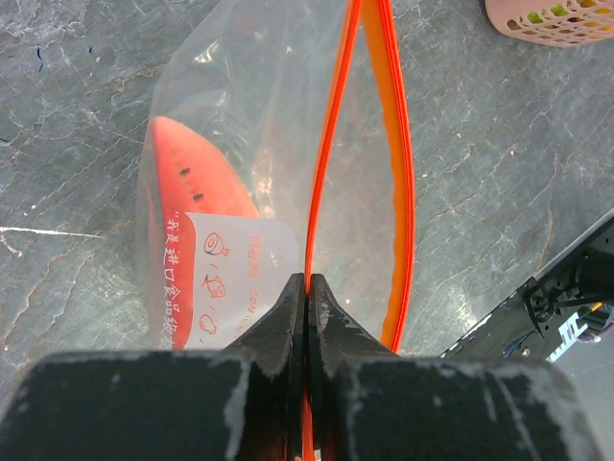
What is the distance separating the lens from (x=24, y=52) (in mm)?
249

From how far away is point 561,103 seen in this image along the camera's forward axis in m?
0.44

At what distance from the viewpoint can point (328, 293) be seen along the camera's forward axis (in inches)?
4.60

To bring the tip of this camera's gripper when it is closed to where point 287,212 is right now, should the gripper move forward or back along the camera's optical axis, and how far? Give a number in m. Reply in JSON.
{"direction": "forward", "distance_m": 0.180}

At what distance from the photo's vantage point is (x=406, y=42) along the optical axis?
354 millimetres

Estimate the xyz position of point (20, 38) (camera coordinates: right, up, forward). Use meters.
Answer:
(-0.195, 0.127, 0.247)

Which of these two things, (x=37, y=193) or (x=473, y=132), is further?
(x=473, y=132)

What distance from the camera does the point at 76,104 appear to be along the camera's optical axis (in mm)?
263

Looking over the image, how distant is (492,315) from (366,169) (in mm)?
240

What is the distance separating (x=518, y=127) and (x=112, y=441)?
48.1cm

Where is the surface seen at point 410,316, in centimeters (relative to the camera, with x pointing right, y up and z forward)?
(10.2, -9.1, 39.4)

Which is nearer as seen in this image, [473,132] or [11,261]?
[11,261]

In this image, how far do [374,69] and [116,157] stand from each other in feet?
0.77

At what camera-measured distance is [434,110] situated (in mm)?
375

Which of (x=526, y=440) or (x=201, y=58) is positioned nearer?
(x=526, y=440)

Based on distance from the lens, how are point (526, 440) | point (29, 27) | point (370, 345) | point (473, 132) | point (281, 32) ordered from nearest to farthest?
point (526, 440) < point (370, 345) < point (29, 27) < point (281, 32) < point (473, 132)

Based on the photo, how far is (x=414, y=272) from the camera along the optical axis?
0.39 metres

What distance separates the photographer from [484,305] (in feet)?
1.42

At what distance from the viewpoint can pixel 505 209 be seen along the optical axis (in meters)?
0.43

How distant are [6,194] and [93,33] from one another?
12.8 centimetres

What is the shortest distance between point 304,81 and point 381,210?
13.9 centimetres

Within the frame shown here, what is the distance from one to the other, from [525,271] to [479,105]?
207 millimetres

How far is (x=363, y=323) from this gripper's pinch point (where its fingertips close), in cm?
24.2

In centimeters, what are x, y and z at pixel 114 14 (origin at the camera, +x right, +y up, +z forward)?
(-14.2, 15.4, 26.5)

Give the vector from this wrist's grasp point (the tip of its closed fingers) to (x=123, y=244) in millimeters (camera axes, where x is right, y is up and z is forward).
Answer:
(-143, 8, 136)

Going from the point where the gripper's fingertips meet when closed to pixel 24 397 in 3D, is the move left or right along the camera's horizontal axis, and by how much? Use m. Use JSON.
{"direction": "left", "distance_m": 0.022}

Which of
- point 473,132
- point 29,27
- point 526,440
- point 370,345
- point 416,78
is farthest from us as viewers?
point 473,132
